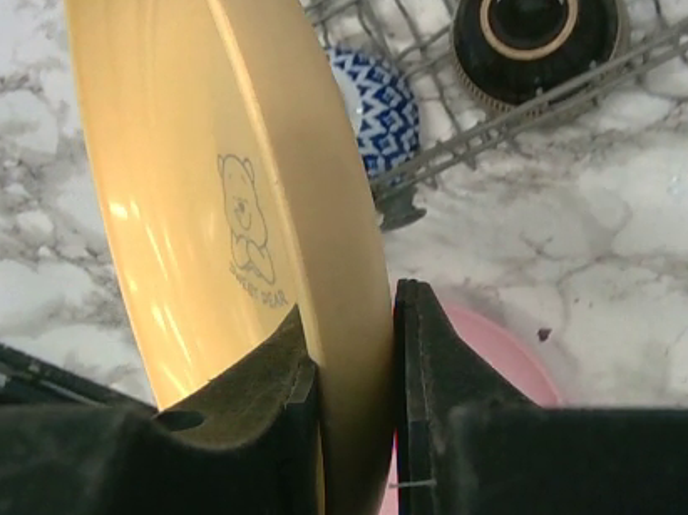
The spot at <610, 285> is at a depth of 39.9 cm.
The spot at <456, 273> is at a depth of 44.0 cm.
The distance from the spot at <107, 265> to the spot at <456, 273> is 29.4 cm.
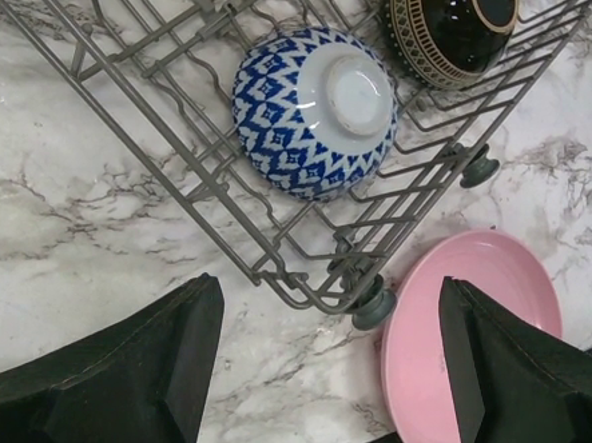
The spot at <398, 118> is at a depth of 40.6 cm.
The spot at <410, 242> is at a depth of 41.0 cm.
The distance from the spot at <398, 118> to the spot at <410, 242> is 9.8 cm.
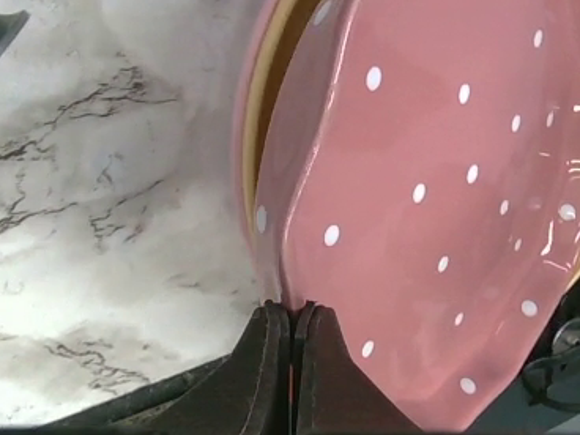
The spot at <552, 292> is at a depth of 25.6 cm.
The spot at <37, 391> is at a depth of 22.0 cm.
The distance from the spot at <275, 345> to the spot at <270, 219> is 3.8 cm.
